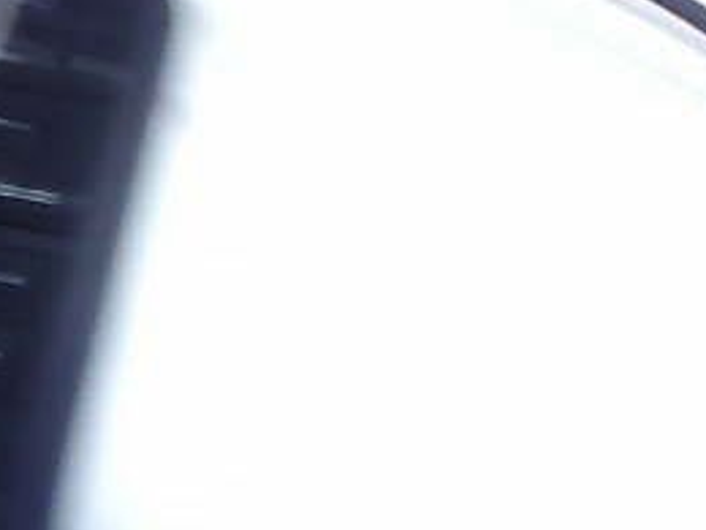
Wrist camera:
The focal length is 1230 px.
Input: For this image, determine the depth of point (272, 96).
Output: Roughly 34.0 cm.
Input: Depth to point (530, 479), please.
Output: Roughly 29.6 cm.
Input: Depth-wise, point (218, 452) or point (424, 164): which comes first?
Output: Point (218, 452).
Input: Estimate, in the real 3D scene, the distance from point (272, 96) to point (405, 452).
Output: Roughly 10.7 cm.
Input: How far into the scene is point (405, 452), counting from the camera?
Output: Roughly 29.5 cm.
